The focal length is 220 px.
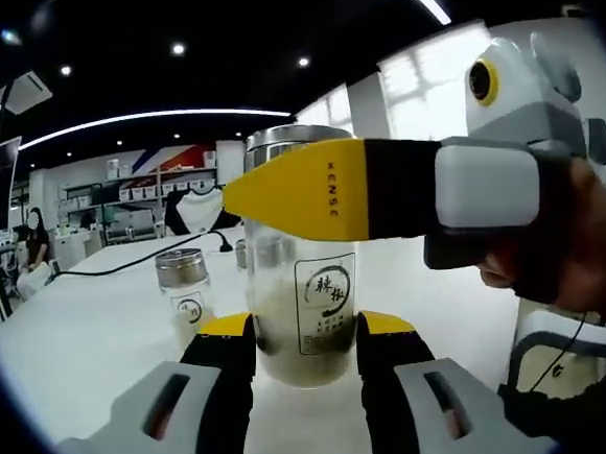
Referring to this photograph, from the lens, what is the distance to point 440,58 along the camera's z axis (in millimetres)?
1451

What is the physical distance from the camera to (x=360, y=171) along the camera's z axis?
0.059 meters

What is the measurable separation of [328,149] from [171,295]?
13.5 centimetres

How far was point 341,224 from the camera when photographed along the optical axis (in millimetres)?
62

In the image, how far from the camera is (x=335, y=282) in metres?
0.087

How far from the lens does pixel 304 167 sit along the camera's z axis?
0.213 feet

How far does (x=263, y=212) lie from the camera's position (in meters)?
0.074

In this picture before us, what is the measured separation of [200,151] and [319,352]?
16.442ft

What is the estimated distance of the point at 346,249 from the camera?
0.088 metres

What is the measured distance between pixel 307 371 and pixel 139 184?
5.139m

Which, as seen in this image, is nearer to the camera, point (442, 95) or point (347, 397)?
point (347, 397)

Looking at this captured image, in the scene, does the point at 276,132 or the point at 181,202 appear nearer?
the point at 276,132

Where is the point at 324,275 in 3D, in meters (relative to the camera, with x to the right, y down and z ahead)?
(0.008, 0.019, 0.085)

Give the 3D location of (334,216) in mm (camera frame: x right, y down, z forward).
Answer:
(9, -3, 62)

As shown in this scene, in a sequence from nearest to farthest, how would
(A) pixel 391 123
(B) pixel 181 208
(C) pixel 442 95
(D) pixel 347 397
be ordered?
(D) pixel 347 397, (B) pixel 181 208, (C) pixel 442 95, (A) pixel 391 123

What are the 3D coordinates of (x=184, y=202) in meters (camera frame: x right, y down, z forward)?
(-0.703, -0.137, 1.167)

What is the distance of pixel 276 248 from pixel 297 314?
0.094 feet

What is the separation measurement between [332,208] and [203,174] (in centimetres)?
490.5

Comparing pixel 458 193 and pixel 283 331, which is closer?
pixel 458 193

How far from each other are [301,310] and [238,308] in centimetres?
21.3

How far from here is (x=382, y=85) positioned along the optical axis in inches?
89.33

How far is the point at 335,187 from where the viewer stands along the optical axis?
0.202 feet

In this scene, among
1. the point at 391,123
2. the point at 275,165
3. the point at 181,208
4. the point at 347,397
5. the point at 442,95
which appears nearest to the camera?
the point at 275,165
